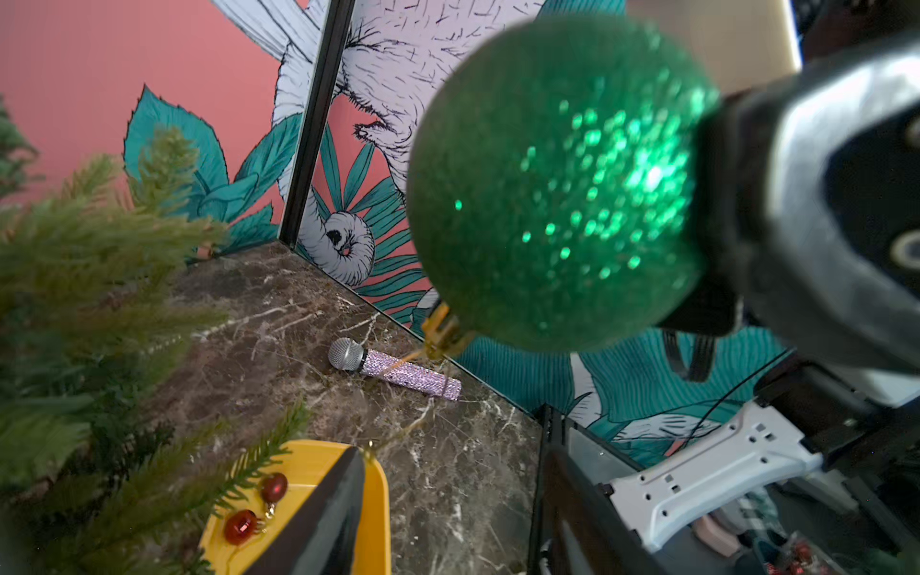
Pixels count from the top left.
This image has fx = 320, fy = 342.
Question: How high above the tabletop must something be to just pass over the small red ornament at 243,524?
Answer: 2.5 cm

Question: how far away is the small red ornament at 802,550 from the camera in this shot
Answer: 52.3 cm

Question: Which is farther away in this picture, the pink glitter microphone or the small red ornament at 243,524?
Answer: The pink glitter microphone

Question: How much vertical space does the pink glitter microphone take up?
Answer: 4.7 cm

